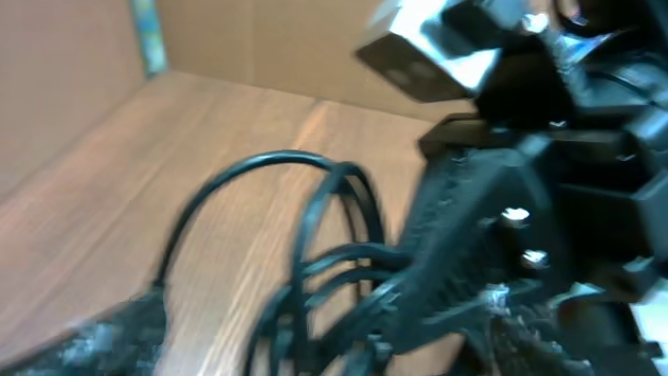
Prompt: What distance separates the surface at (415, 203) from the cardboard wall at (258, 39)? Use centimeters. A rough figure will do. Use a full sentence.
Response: The segment joining the surface at (415, 203) and the cardboard wall at (258, 39) has a length of 70 centimeters.

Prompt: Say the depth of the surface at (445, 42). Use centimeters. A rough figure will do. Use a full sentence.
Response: Seen from the camera, the surface at (445, 42) lies at a depth of 11 centimeters.

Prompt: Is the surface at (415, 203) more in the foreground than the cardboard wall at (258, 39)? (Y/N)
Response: Y

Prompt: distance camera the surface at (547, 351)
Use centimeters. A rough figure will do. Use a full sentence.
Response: Relative to the camera, the surface at (547, 351) sits at a depth of 7 centimeters.

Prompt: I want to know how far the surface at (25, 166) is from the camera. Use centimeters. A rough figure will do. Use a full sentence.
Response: Looking through the camera, the surface at (25, 166) is about 53 centimeters away.

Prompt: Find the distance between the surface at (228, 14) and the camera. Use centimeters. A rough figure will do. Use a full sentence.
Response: Looking through the camera, the surface at (228, 14) is about 71 centimeters away.

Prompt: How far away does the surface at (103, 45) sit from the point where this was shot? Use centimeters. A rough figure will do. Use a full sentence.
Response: The depth at the surface at (103, 45) is 63 centimeters.

